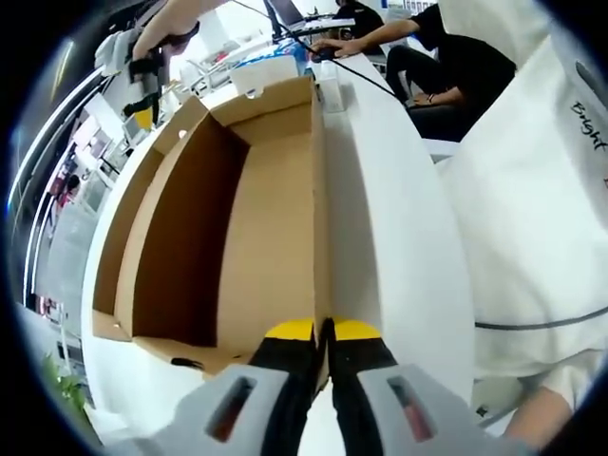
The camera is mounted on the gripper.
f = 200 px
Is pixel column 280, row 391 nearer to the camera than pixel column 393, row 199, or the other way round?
Pixel column 280, row 391.
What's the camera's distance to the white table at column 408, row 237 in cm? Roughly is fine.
18 cm.
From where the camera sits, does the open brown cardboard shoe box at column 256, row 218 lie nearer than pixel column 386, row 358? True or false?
False.
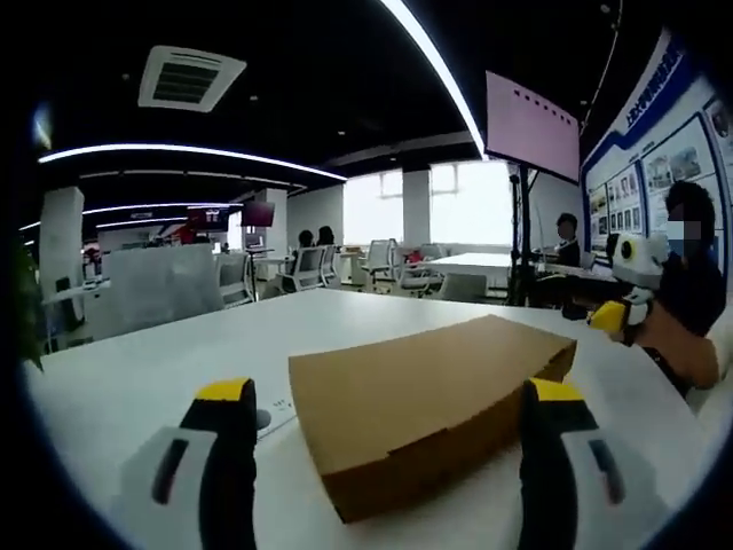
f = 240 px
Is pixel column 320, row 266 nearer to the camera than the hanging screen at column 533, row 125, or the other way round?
The hanging screen at column 533, row 125.
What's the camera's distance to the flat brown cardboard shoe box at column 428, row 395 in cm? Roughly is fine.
16 cm.
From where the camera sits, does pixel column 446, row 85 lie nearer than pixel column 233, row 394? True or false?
False.
